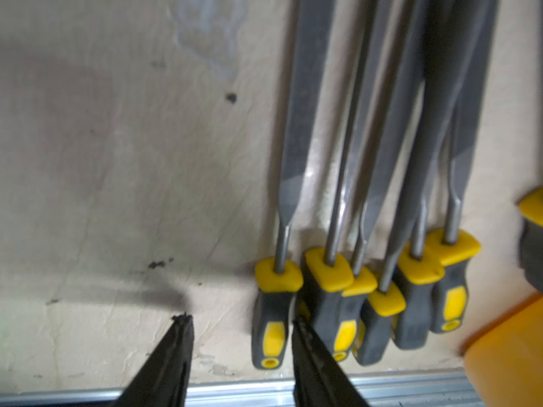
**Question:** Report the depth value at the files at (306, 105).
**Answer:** ~0.058 m.

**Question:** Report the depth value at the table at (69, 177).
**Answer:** ~0.056 m.

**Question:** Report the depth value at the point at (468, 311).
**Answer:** ~0.151 m.

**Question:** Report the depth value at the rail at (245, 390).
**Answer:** ~0.158 m.

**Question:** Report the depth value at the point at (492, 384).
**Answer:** ~0.161 m.

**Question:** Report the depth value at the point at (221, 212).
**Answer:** ~0.073 m.

